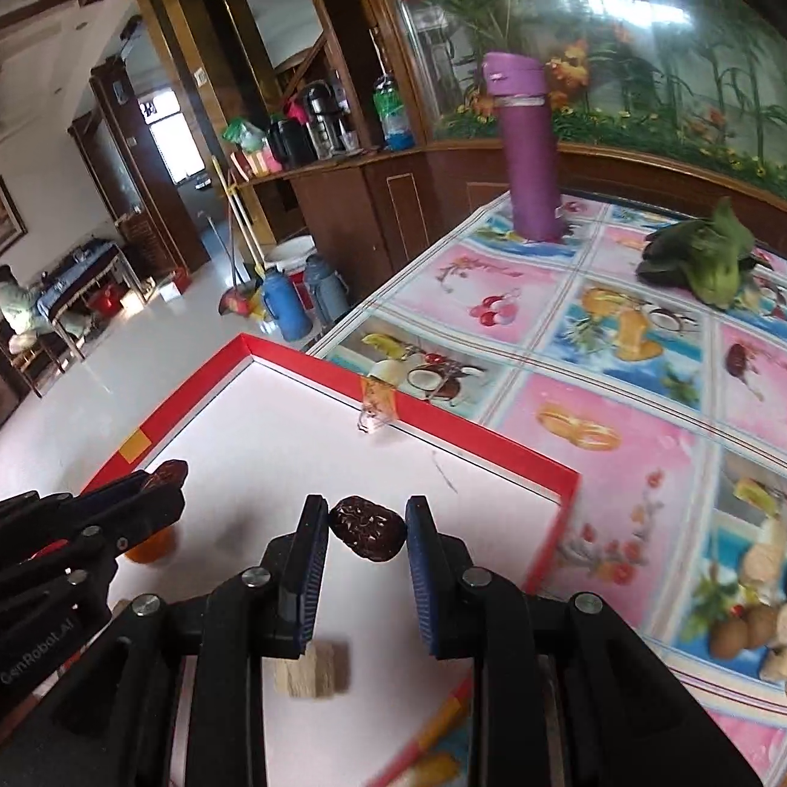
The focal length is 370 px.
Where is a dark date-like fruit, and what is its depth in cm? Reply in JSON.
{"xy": [365, 525], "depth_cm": 11.8}
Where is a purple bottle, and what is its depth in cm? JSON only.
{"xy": [540, 220], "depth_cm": 34.5}
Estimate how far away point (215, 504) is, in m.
0.21
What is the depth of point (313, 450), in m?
0.23
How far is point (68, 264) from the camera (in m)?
2.79
